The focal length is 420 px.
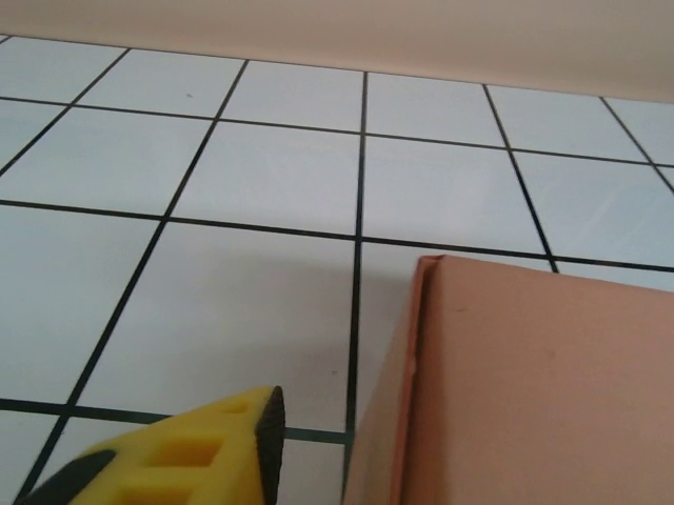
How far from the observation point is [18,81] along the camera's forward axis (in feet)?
0.98

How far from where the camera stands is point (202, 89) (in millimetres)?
307

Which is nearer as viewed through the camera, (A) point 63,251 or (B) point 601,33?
(A) point 63,251

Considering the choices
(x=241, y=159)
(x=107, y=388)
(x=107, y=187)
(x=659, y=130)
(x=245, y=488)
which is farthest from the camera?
(x=659, y=130)

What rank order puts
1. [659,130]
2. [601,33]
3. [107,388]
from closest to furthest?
[107,388], [659,130], [601,33]

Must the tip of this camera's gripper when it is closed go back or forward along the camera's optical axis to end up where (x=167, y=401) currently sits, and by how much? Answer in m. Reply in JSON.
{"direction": "forward", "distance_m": 0.056}

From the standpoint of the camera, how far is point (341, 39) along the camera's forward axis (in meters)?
0.37

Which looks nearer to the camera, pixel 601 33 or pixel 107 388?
pixel 107 388

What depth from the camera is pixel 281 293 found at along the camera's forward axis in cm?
18.6

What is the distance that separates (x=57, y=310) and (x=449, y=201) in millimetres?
201

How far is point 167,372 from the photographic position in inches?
6.18

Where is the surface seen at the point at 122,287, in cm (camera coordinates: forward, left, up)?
(18.2, 9.3, -1.4)

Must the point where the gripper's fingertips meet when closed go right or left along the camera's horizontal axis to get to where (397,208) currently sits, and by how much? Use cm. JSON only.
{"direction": "right", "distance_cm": 3.3}

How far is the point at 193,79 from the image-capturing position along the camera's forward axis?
1.043ft

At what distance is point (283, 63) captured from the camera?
0.35 meters

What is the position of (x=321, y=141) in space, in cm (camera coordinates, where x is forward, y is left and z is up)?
(27.2, 0.9, 7.4)

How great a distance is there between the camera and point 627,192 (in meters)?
0.26

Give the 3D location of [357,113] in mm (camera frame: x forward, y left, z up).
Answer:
(301, -16, 102)

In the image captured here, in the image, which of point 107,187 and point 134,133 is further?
point 134,133

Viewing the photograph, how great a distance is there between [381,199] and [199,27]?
0.857 ft

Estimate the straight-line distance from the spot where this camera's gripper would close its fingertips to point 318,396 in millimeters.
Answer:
65

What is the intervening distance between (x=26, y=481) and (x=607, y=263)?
10.27 inches

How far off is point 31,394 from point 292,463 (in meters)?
0.10

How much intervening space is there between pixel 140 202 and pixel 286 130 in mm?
106

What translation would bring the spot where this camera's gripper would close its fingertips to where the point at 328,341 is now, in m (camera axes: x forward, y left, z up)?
(0.078, 0.004, -0.001)

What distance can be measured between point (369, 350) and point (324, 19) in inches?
12.08

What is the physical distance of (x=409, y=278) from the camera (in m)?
0.20
